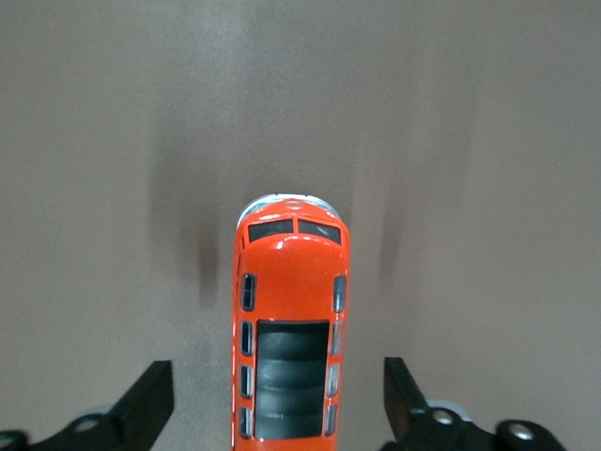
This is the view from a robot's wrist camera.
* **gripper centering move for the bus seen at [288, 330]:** 0.2 inches right, 1.1 inches up
